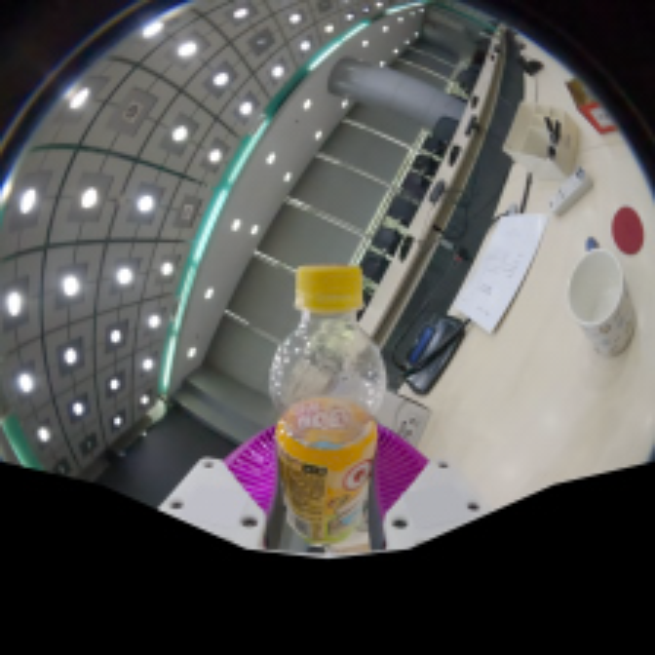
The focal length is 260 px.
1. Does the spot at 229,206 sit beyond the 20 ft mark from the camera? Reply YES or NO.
NO
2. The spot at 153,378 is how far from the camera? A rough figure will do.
11 ft
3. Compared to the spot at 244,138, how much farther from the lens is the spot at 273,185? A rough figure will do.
5 ft
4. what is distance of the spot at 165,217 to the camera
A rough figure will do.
7 ft
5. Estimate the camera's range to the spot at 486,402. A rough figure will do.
1 ft
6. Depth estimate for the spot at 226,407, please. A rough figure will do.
14 ft
